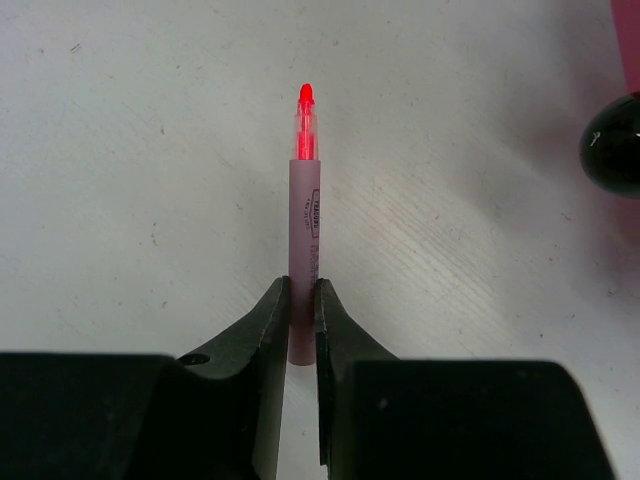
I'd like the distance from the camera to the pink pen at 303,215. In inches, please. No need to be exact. In camera coordinates, the pink pen at 303,215 has a depth of 5 in.
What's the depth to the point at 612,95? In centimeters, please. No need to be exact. Relative to the camera, the point at 612,95 sits at a depth of 18 cm.
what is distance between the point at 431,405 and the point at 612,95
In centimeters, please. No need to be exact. The actual distance between the point at 431,405 and the point at 612,95 is close to 22 cm.
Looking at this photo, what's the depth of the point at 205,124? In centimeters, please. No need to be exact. Seen from the camera, the point at 205,124 lies at a depth of 20 cm.
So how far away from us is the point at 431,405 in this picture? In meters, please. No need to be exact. From where the picture was taken, the point at 431,405 is about 0.03 m away.
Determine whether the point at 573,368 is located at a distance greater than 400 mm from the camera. nope
